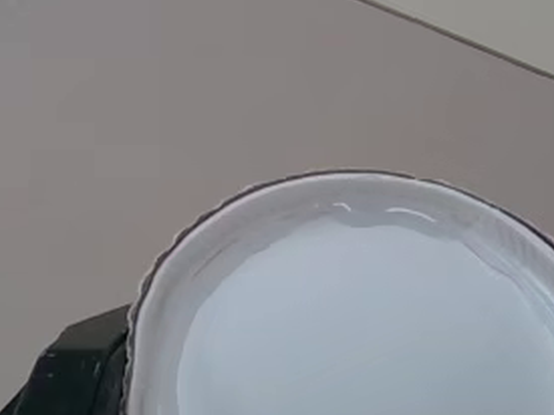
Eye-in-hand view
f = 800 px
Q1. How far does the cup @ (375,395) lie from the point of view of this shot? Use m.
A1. 0.077 m

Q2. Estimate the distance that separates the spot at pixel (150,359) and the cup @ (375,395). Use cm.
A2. 2.2 cm

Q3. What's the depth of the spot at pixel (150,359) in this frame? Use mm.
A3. 77 mm

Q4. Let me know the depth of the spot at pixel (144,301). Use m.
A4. 0.082 m

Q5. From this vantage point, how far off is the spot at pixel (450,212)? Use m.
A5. 0.092 m

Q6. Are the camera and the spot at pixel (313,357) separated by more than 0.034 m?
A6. yes

